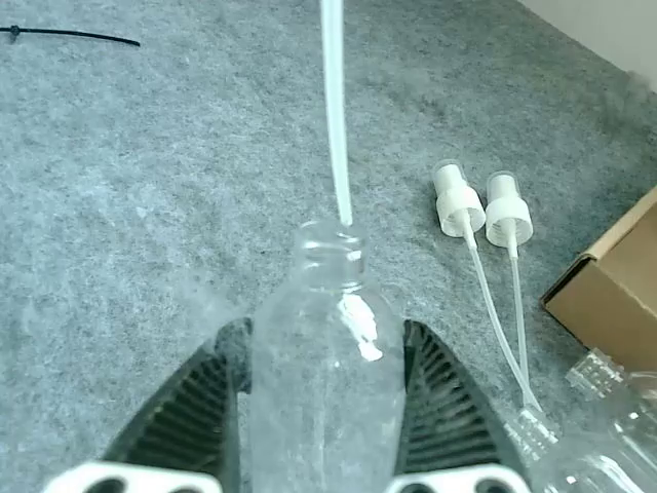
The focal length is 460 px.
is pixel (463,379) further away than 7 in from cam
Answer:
no
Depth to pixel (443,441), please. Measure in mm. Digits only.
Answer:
87
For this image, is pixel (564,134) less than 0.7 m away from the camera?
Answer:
yes
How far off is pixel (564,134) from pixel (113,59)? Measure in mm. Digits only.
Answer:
300
